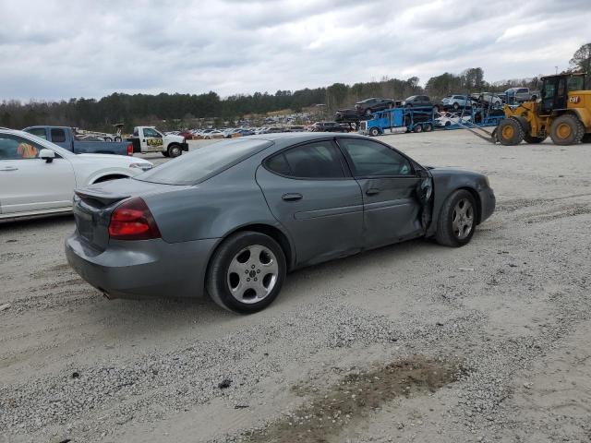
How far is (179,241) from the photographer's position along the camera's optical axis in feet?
11.7

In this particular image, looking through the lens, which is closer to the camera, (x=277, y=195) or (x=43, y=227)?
(x=277, y=195)

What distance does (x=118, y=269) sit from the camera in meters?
3.43

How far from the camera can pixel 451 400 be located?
2676 millimetres

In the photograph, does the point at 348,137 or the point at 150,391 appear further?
the point at 348,137

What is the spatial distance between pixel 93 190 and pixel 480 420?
11.0 ft

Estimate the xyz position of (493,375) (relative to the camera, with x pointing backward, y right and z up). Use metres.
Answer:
(-2.89, 1.21, -0.94)

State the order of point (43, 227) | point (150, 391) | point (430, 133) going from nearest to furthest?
point (150, 391), point (43, 227), point (430, 133)

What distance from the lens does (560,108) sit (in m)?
19.0

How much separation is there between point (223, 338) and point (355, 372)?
108 centimetres

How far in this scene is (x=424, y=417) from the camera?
254 cm

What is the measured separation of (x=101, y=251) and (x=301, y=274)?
2.01 metres

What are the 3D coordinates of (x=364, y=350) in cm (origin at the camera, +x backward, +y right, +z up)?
(-327, 47, -89)

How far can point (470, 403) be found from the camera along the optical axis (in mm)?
2633

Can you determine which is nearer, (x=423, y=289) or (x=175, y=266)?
(x=175, y=266)

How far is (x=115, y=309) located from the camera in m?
4.18

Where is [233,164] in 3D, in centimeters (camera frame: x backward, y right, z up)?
(-407, -53, 49)

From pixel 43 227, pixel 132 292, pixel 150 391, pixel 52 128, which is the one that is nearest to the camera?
pixel 150 391

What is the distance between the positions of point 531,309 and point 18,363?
3.85 meters

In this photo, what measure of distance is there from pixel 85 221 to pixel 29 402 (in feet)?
5.04

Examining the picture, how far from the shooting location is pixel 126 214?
349cm

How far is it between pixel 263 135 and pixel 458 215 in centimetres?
246

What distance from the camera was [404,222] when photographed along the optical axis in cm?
502
